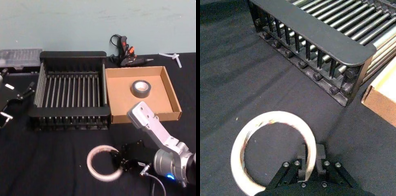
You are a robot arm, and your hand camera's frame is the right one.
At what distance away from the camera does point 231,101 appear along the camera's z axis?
0.748ft

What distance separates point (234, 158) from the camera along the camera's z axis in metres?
0.176

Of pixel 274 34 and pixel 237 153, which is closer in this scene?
pixel 237 153

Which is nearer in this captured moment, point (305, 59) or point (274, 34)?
point (305, 59)

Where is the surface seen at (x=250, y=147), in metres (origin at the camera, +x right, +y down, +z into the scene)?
(-0.055, 0.058, 0.189)

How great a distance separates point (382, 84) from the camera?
0.221 meters

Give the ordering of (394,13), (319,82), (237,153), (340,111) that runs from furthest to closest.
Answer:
(394,13) > (319,82) > (340,111) > (237,153)

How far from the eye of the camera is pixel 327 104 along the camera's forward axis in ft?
0.703

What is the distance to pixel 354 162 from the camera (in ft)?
0.562

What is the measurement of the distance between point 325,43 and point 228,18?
0.938ft

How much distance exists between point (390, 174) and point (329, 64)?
0.156 meters

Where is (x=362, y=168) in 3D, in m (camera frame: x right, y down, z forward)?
(0.069, 0.076, 0.167)

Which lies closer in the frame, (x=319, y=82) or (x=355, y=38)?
(x=319, y=82)

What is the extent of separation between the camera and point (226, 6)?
37.5cm

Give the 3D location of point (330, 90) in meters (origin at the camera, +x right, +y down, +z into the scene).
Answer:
(0.044, -0.010, 0.214)

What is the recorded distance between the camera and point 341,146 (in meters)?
0.182

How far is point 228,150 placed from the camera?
0.622ft

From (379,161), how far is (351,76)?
98 mm

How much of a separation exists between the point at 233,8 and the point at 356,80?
34.2 centimetres

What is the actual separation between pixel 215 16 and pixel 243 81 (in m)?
0.207

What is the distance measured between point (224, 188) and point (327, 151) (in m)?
0.115

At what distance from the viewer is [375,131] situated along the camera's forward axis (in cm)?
18.8

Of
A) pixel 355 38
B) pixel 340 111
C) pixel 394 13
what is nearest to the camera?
pixel 340 111
